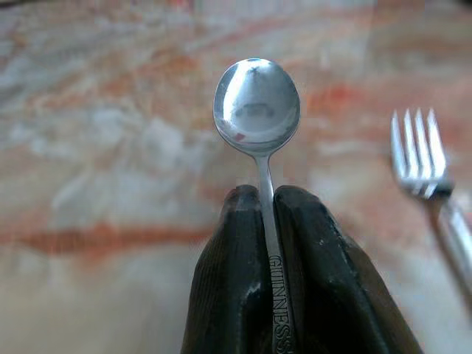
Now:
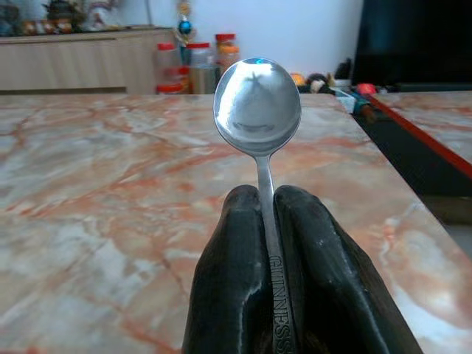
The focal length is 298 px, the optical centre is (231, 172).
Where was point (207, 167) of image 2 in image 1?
[247, 42]
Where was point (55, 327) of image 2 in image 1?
[121, 201]
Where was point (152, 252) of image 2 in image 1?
[211, 123]
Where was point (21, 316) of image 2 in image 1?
[78, 194]
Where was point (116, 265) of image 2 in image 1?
[173, 140]
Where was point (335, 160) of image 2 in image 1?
[405, 18]
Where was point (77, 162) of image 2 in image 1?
[91, 54]
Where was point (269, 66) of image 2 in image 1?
moved
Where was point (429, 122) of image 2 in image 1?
out of view
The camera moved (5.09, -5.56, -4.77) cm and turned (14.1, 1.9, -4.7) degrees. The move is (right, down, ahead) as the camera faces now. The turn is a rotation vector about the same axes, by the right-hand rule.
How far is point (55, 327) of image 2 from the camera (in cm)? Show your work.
Same point in image 1: (121, 201)
Lens distortion: small
Without the rotation = (121, 201) rotated by (-14.1, -1.9, 4.7) degrees = (98, 269)
Shift in y = 269 - 327 = -58 px
Pixels from centre = 269 - 172 = 97 px
Depth = (focal length * move down - pixels from centre * move ahead) / shift = (298 * (-5.56) - 97 * (-4.77)) / (-58) = (-1656.88 - (-462.69)) / (-58) = -1194.19 / (-58) = 20.6 cm
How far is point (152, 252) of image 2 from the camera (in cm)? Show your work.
Same point in image 1: (211, 123)
Lens distortion: small
Without the rotation = (211, 123) rotated by (-14.1, -1.9, 4.7) degrees = (202, 195)
Shift in y = 195 - 252 = -57 px
Pixels from centre = 195 - 172 = 23 px
Depth = (focal length * move down - pixels from centre * move ahead) / shift = (298 * (-5.56) - 23 * (-4.77)) / (-57) = (-1656.88 - (-109.71)) / (-57) = -1547.17 / (-57) = 27.1 cm
